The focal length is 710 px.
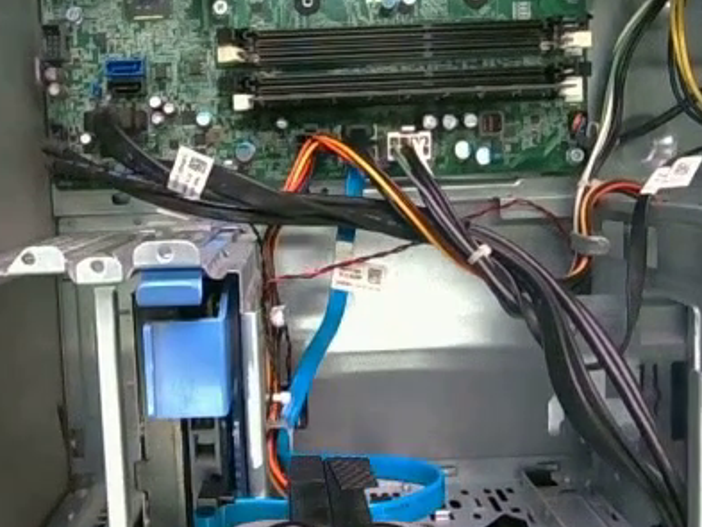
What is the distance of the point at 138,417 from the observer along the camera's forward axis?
0.193 meters

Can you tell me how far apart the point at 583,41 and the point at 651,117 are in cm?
5.9

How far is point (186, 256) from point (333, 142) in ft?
0.393

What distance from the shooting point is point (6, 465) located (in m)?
0.256

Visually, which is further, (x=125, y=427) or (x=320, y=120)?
(x=320, y=120)

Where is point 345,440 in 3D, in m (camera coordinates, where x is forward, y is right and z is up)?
(0.359, -0.004, -0.087)

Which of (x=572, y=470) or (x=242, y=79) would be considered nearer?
(x=242, y=79)

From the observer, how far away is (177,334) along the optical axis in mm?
185

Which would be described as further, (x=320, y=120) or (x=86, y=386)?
(x=86, y=386)

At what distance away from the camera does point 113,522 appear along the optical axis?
19.4cm

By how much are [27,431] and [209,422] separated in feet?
0.432

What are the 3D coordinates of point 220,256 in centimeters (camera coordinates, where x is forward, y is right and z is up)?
(20.4, -3.8, 0.2)

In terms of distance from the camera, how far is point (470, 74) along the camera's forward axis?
12.34 inches

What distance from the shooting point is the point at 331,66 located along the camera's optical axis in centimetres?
31.1

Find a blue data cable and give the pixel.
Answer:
(401,495)

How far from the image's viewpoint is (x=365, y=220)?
0.272 meters

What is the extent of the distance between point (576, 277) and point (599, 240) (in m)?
0.018

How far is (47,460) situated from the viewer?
302 millimetres
